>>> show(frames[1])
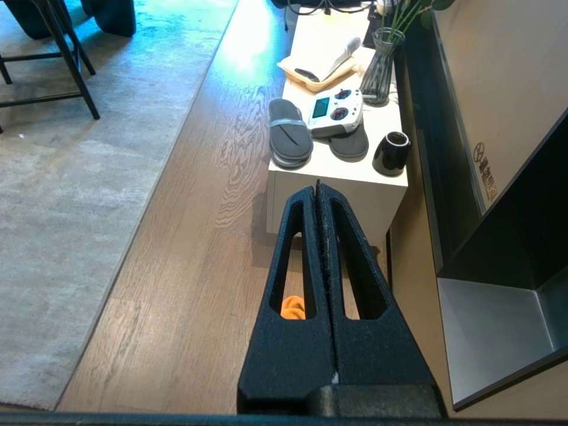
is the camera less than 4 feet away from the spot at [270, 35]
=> Nope
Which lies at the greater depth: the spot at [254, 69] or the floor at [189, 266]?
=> The spot at [254, 69]
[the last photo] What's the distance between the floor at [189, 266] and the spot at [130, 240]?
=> 0.8 feet
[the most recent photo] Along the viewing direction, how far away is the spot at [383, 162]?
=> 3.4 feet
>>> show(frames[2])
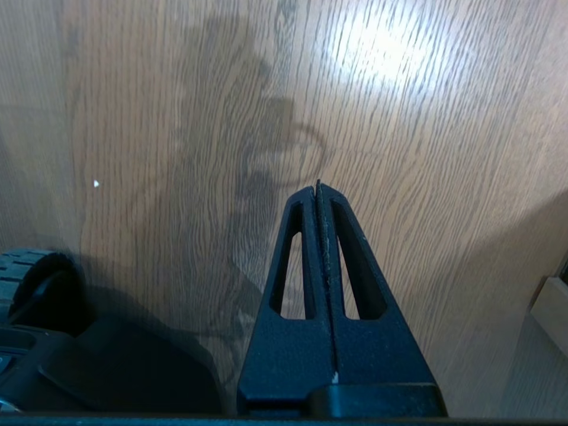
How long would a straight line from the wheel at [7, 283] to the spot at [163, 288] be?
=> 0.6 feet
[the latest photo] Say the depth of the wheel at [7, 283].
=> 1.3 feet
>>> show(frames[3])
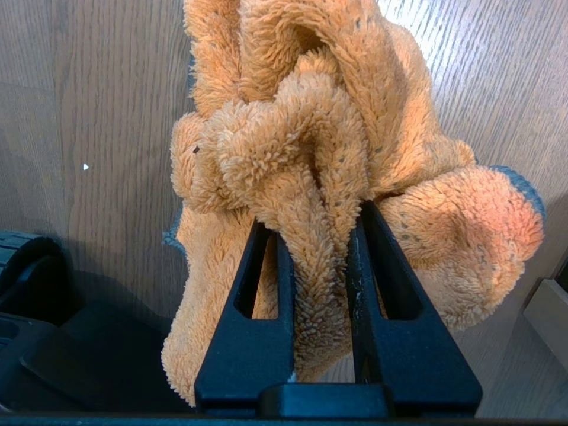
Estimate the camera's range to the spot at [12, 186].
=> 1.5 feet
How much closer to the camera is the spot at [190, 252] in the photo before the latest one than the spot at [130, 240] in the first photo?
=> 2.7 feet
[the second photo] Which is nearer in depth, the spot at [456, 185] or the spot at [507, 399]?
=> The spot at [456, 185]
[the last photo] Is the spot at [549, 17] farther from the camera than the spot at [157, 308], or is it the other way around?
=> The spot at [157, 308]
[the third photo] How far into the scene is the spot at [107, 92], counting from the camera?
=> 1.4 feet
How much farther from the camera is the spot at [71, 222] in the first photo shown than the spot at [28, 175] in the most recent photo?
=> 2.9 feet
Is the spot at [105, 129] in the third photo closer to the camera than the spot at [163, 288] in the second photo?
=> Yep
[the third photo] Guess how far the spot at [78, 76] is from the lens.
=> 1.3 feet
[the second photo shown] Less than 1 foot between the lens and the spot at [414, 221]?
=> Nope
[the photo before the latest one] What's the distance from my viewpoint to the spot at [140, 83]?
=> 1.4 feet
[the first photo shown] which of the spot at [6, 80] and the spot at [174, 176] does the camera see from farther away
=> The spot at [6, 80]
